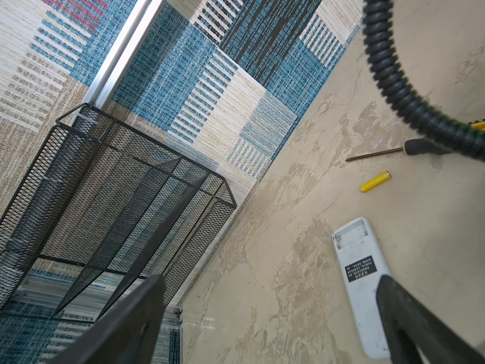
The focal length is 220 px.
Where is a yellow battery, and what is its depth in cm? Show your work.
Position in the image: (385, 175)
Opposite edges: (361, 190), (390, 173)
Size in pixels = √((390 - 361)² + (190 - 173)²) = 34 px
True size ≈ 4.4 cm
Depth = focal length · true size / size in pixels = 220 · 4.4 / 34 = 28.5 cm
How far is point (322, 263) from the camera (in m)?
0.320
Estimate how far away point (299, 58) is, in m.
0.555
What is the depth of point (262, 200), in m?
0.527
